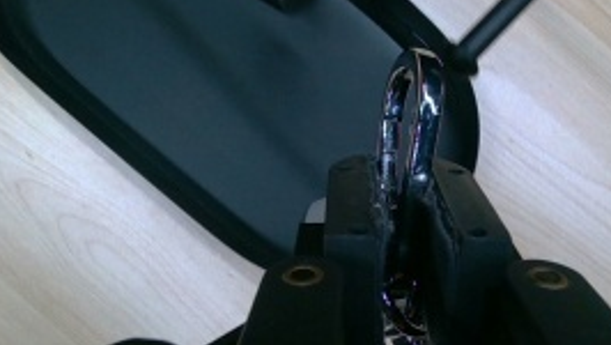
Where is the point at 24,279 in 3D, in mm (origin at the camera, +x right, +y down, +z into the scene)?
(-155, 59, 291)

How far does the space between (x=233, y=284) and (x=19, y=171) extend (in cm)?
13.4

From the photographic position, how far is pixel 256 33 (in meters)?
0.285

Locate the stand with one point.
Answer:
(511, 3)

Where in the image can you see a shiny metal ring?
[412,123]

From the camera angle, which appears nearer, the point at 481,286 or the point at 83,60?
the point at 481,286

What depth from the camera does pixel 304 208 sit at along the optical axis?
28.1 centimetres

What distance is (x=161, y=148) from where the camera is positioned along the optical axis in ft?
0.941

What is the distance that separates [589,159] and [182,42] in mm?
242

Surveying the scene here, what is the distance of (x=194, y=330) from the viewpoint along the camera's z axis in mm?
285

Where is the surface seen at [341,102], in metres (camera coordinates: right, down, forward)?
(0.021, -0.039, 0.281)

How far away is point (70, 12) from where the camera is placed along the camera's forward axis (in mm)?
291

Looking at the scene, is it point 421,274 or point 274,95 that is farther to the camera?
point 274,95

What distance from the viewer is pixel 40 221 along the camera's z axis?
0.291 meters

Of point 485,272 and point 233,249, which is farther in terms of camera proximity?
point 233,249

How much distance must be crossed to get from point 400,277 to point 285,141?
0.197 m

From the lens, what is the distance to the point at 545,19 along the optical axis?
27.9 cm

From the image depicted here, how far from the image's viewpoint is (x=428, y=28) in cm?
26.0

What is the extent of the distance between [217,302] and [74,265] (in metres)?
0.081
